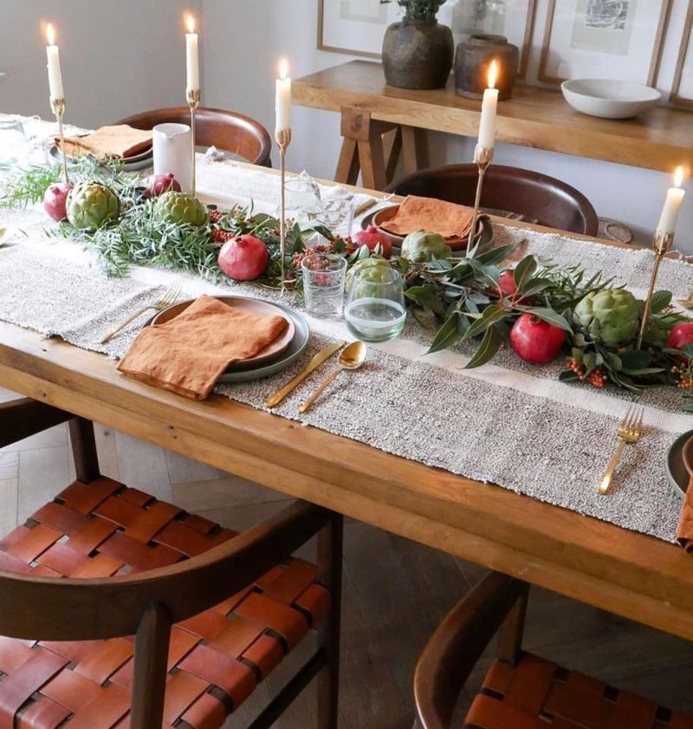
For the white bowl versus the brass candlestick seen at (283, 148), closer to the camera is the brass candlestick.
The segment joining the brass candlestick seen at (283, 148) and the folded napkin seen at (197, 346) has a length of 0.41 m.
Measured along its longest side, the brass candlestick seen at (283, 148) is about 0.29 m.
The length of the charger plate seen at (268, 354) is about 0.26 m.
